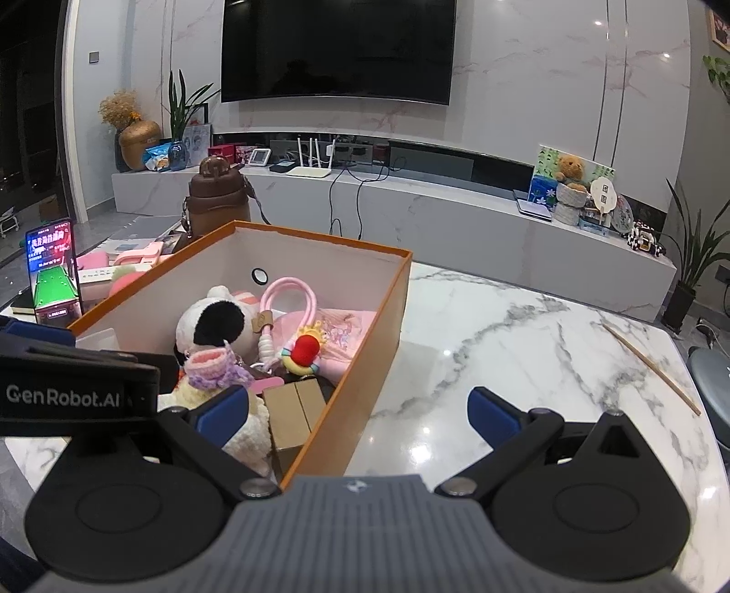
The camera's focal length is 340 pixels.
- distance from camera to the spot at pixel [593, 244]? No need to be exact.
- 115 cm.
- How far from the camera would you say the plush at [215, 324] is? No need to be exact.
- 28 cm.
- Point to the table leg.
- Not in the image.
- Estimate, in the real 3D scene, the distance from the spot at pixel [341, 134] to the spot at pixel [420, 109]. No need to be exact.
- 41 cm.
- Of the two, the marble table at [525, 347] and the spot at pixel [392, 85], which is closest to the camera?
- The marble table at [525, 347].
